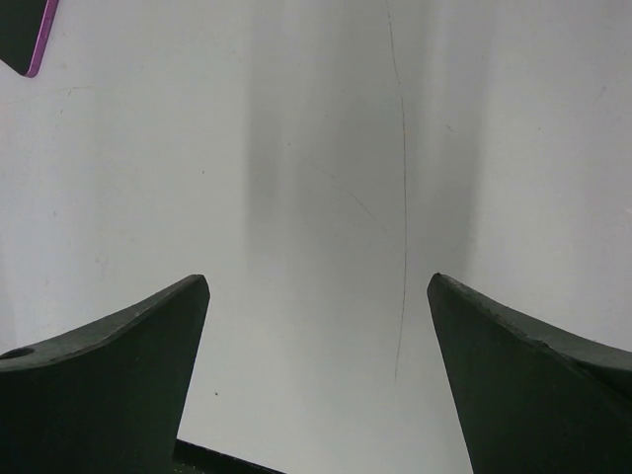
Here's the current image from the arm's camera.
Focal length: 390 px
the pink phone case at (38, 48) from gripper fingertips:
37.7 cm
